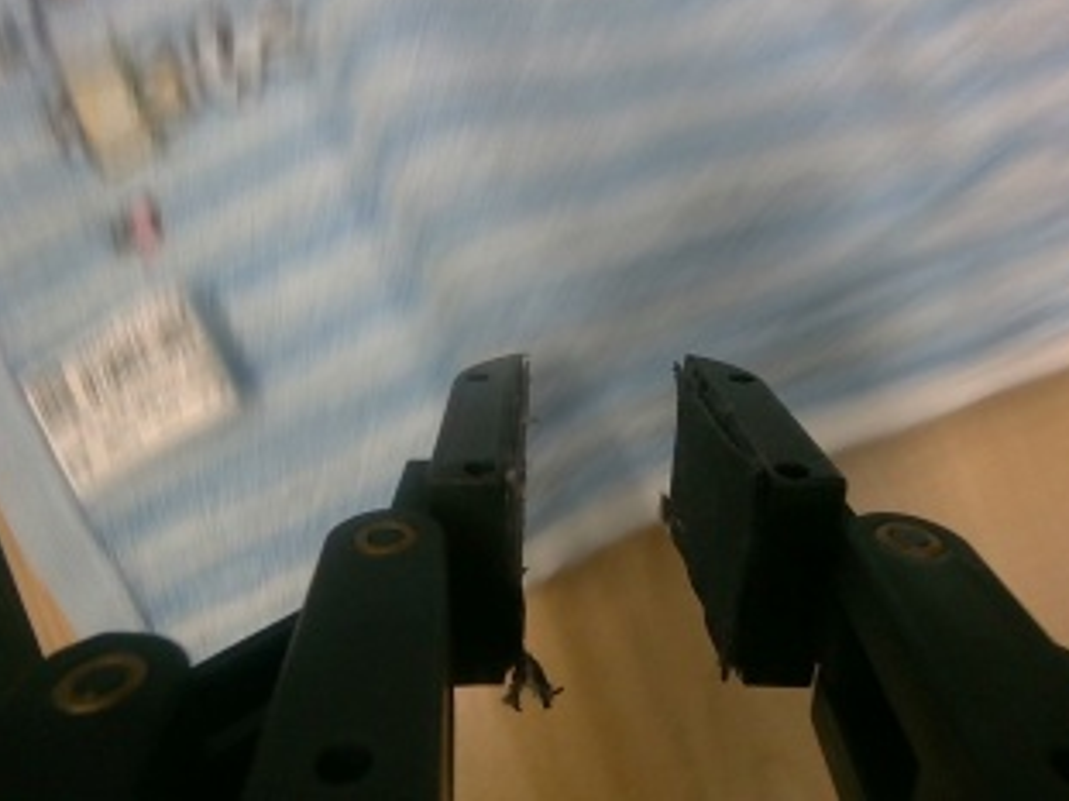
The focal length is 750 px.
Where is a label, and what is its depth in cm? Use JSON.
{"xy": [125, 390], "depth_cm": 15.6}
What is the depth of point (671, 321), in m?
0.160
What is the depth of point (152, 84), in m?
0.162
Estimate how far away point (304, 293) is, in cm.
15.9
